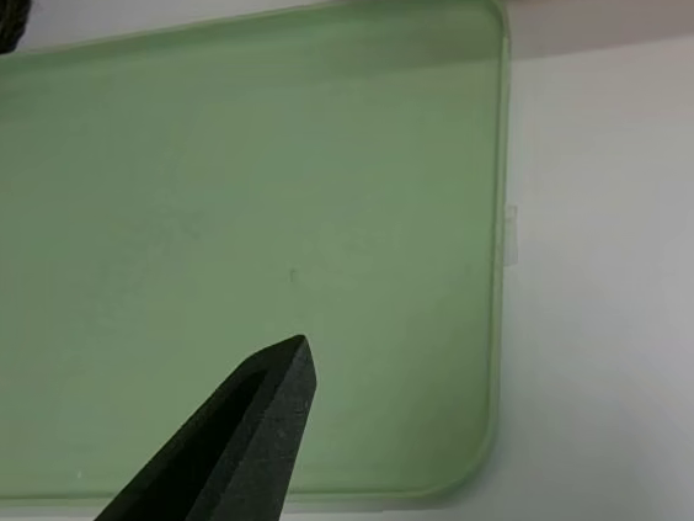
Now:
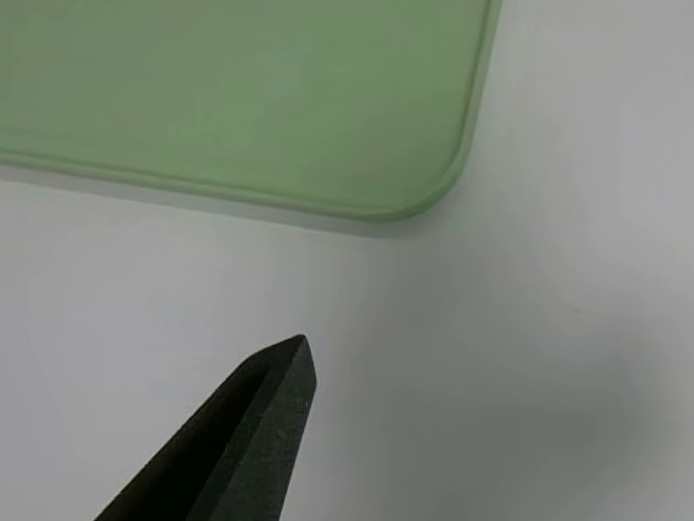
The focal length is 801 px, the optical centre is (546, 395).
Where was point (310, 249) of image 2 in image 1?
out of view
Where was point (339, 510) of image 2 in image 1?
out of view
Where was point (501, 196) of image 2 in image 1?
[536, 450]
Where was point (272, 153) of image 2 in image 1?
[342, 451]
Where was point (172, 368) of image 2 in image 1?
out of view
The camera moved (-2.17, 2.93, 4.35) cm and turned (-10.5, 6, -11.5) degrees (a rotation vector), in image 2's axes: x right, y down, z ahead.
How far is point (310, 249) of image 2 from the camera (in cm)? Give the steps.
In image 1: out of view, so can't triangulate
Depth by eye ≈ 29.5 cm
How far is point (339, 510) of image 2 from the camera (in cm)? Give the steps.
In image 1: out of view, so can't triangulate
Depth by eye ≈ 28.0 cm
